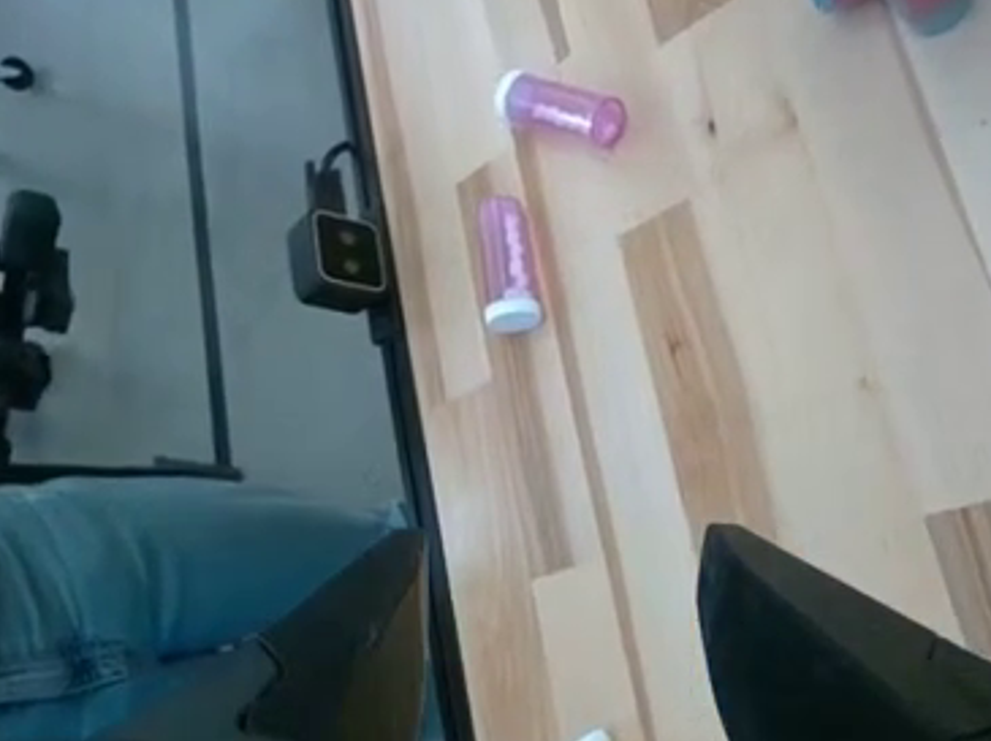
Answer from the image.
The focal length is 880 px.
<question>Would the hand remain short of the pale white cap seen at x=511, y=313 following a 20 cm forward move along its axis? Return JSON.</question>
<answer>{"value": true}</answer>
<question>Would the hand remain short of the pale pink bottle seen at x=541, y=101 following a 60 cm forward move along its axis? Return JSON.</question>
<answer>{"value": false}</answer>
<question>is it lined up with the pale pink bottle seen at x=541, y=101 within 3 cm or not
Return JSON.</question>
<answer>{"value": false}</answer>
